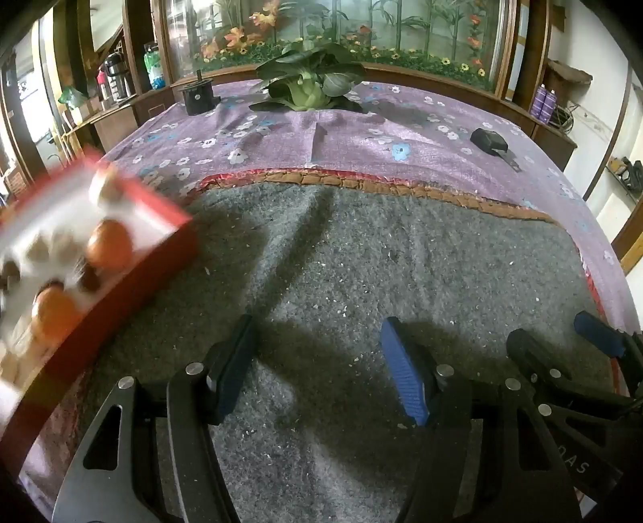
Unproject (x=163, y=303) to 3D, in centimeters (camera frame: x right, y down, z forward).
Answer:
(-9.3, 2.5, 12.6)

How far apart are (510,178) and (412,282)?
0.821ft

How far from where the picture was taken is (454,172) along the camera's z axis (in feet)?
0.685

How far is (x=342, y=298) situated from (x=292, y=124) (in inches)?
10.28

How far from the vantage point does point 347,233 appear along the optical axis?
6.37 inches

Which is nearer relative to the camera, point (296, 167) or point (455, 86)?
point (296, 167)

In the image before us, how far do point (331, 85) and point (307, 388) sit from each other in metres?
0.328

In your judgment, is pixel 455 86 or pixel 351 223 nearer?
pixel 351 223

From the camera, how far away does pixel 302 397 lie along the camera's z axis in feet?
0.327

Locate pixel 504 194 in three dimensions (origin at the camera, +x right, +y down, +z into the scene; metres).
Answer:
(0.185, -0.068, 0.189)

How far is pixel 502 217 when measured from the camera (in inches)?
6.91

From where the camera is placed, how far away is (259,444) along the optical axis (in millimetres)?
84

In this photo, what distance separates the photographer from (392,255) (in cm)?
15.1

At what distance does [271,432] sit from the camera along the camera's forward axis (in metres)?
0.088

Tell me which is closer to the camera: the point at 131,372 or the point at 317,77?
the point at 131,372

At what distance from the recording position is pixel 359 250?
153 millimetres

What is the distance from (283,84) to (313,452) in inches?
15.88
